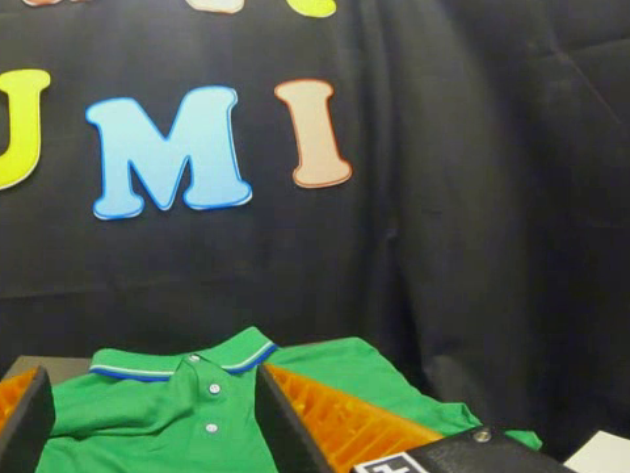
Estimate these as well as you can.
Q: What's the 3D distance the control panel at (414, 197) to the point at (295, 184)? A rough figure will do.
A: I can't see the control panel here.
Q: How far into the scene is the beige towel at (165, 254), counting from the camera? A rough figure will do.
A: I can't find the beige towel in this picture.
Q: At which pixel can you see the green polo shirt, and how far away, in cm?
A: (175, 472), 22 cm
